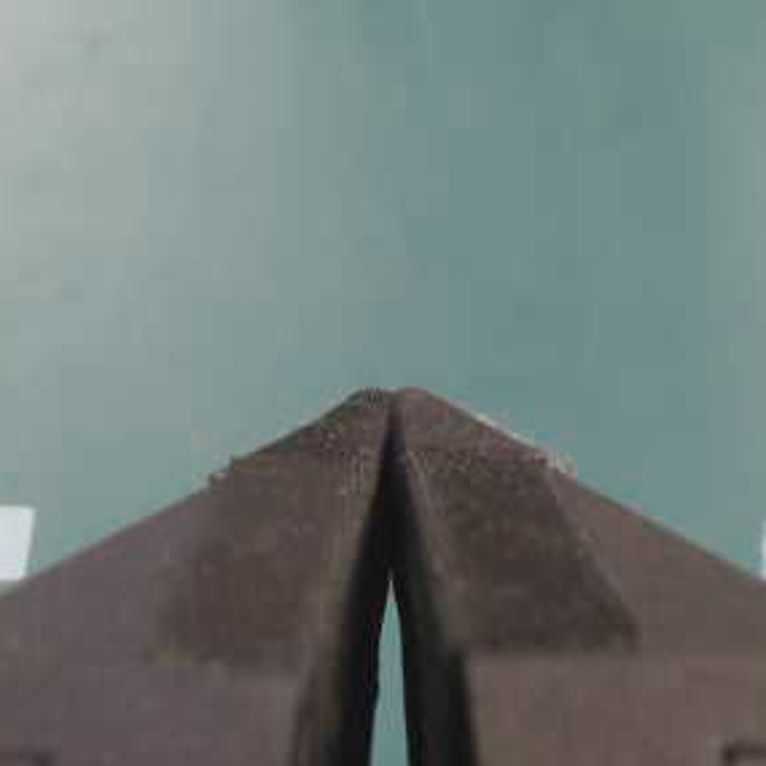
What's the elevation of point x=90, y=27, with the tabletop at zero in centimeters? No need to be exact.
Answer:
About 0 cm.
